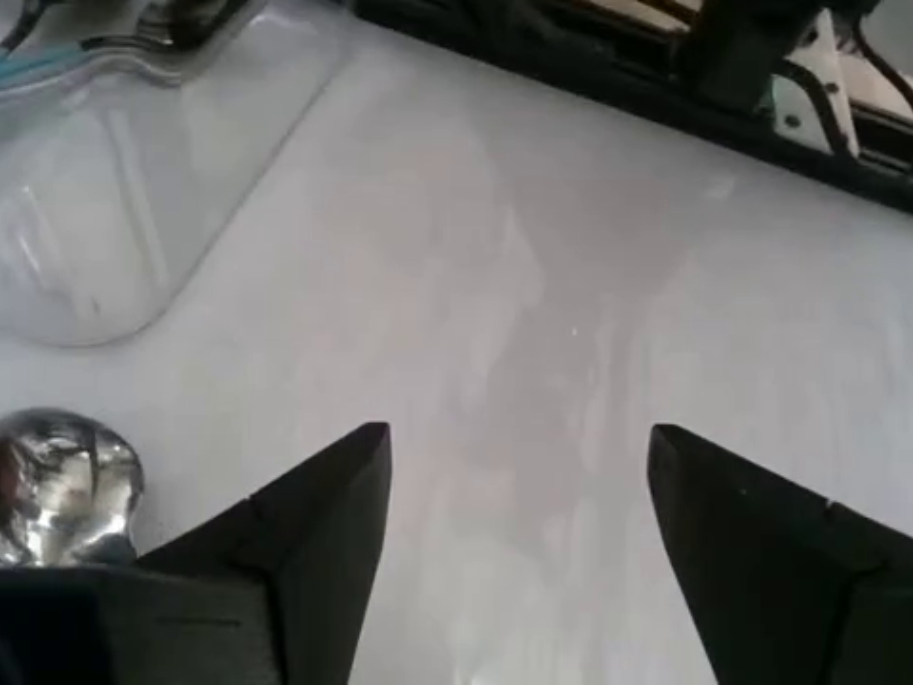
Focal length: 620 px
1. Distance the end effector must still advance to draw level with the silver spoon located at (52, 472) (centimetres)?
5.5 centimetres or so.
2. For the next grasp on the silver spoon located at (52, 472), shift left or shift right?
Left, judging by the image.
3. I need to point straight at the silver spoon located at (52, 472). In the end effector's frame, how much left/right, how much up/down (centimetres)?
It's 12.9 centimetres left and 4.0 centimetres down in the gripper's frame.
